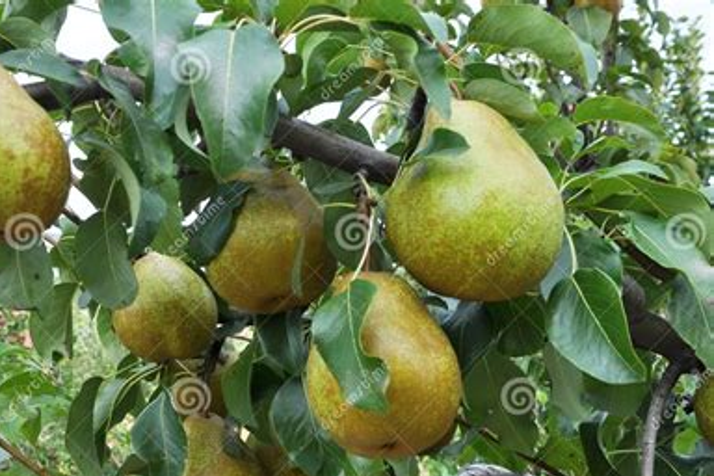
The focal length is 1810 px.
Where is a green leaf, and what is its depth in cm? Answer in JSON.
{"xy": [233, 92], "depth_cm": 77.2}
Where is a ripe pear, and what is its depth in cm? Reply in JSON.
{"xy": [476, 211], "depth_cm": 81.7}
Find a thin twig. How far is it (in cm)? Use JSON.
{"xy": [651, 463], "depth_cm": 90.2}
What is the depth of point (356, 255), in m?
0.890
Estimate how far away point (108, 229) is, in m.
0.902
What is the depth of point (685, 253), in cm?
88.4
